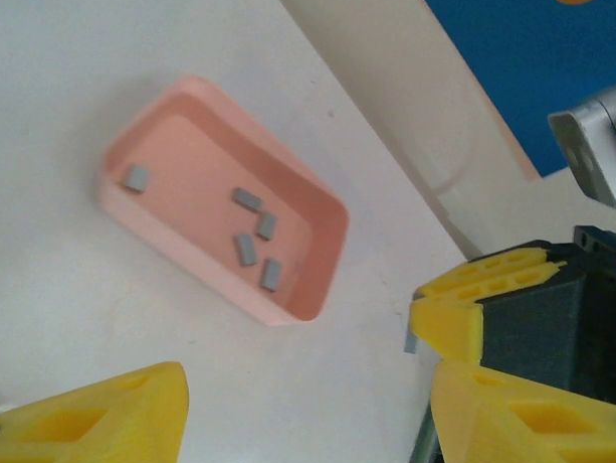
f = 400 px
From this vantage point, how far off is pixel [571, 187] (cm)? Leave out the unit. 51.0
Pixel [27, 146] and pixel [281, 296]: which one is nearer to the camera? pixel [27, 146]
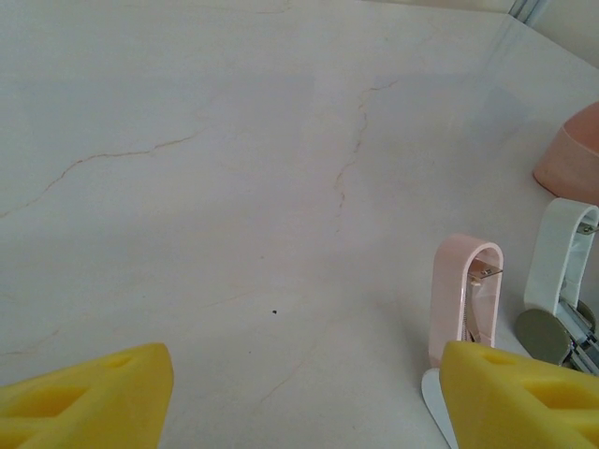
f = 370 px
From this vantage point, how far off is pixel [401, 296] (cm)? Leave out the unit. 19.6
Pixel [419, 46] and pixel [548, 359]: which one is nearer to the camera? pixel [548, 359]
